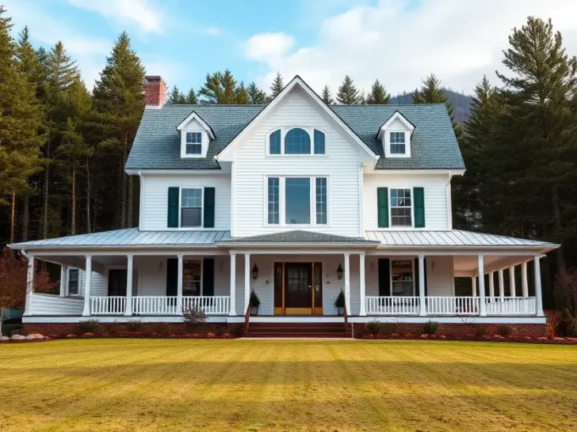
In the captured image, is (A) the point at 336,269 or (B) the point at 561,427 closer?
(B) the point at 561,427

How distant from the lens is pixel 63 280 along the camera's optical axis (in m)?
26.7

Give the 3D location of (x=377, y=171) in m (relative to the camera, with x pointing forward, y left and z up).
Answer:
(24.25, -3.63, 1.82)

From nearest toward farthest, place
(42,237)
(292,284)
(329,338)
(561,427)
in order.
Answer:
(561,427) < (329,338) < (292,284) < (42,237)

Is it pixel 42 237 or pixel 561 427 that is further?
pixel 42 237

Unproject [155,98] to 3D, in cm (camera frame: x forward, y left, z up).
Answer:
(2836, 632, 561)

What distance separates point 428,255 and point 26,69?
107 feet

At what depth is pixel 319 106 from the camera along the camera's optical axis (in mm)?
22875

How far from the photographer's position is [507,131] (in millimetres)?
34344

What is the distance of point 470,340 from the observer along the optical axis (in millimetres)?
19438

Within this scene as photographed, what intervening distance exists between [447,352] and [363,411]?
8078 mm

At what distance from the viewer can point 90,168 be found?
147 feet

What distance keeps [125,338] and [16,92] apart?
22.1 m

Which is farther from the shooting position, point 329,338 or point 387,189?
point 387,189

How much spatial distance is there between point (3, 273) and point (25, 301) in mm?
1884

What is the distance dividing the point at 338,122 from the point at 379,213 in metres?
4.19

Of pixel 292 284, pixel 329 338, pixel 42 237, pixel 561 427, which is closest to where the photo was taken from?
pixel 561 427

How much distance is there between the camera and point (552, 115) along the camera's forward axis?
1252 inches

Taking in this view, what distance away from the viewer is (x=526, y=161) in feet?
112

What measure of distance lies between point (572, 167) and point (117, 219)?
32.6 metres

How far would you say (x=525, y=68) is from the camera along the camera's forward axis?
1340 inches

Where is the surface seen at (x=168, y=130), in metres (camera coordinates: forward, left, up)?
(26.73, 5.39, 3.86)

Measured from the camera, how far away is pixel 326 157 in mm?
22875
